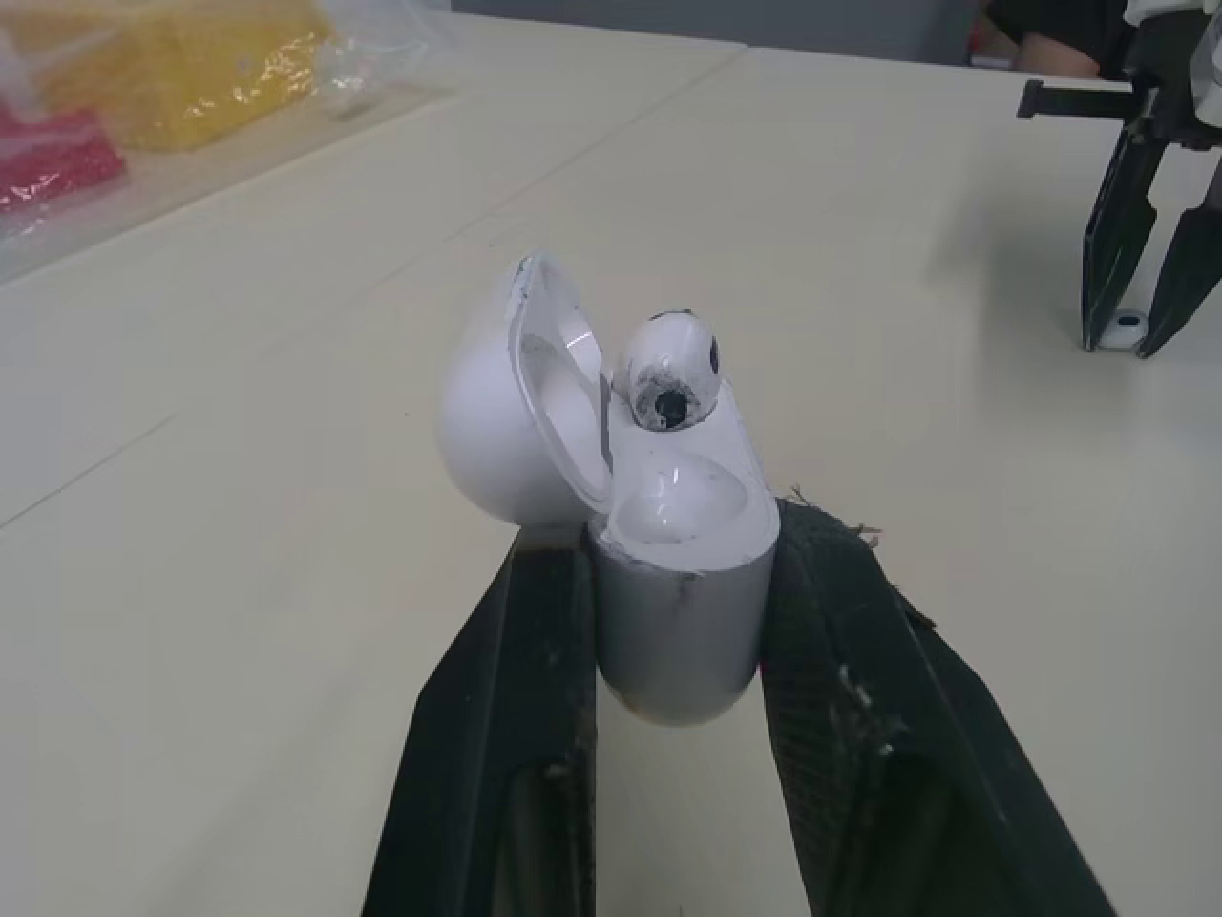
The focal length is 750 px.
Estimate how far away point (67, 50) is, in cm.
42.0
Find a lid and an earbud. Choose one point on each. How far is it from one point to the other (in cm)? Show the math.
Lid: pixel (527, 392), depth ≈ 7.2 cm
Earbud: pixel (673, 362), depth ≈ 8.9 cm
Offset across the image ≈ 1.6 cm
Depth offset = 8.9 - 7.2 = 1.7 cm
Distance = √(offset across the image² + depth offset²) = √(1.6² + 1.7²) = 2.3 cm
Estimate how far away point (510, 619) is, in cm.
6.7
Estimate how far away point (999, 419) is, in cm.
23.8
